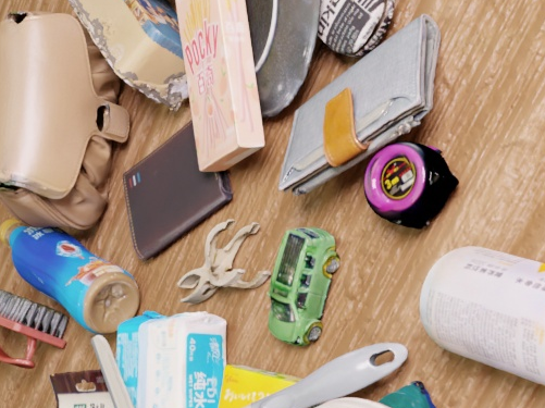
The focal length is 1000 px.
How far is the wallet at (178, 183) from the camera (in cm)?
89.8
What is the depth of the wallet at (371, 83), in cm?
70.8
